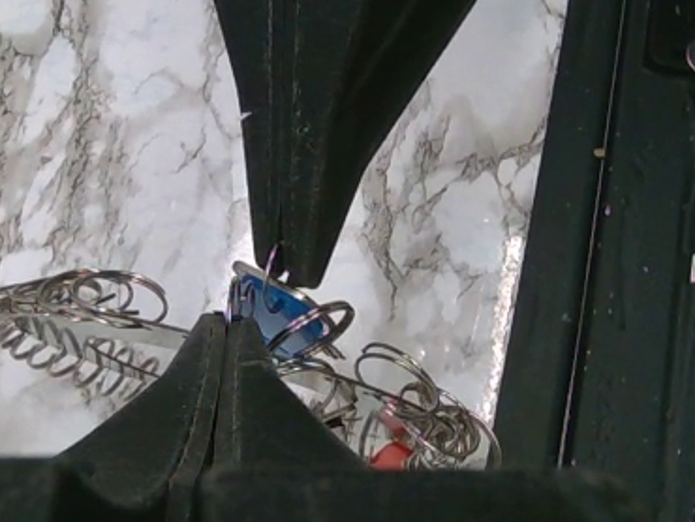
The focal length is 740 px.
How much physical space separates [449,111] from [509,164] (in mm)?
46

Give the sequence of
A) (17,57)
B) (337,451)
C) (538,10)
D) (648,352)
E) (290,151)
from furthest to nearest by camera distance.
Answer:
(538,10)
(17,57)
(648,352)
(290,151)
(337,451)

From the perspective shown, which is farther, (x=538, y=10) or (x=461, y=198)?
(x=538, y=10)

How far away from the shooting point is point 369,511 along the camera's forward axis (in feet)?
0.108

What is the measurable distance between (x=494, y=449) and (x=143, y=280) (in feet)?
0.648

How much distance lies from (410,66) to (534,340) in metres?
0.261

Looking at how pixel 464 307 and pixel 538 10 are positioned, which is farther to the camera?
pixel 538 10

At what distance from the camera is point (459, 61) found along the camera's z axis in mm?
447

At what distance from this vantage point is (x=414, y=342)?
1.275 ft

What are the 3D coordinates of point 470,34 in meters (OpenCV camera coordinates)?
(0.074, -0.138, 0.453)

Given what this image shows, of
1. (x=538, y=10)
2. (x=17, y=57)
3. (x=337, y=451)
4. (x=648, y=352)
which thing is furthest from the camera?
(x=538, y=10)

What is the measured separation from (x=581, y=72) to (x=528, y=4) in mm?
55

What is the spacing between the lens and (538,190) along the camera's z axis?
0.423 m

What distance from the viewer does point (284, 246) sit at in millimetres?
146

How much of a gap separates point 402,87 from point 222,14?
0.051 metres

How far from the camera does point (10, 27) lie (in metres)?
0.436

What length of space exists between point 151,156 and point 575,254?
241 millimetres

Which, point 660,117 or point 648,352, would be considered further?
point 660,117

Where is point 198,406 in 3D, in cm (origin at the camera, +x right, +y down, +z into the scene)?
(-1.9, 1.9, 9.5)

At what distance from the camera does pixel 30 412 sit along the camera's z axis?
1.189ft

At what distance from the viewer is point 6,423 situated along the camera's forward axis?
1.179ft

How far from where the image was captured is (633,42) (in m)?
0.459

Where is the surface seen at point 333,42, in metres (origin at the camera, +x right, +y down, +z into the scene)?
(-0.002, -0.036, 0.121)
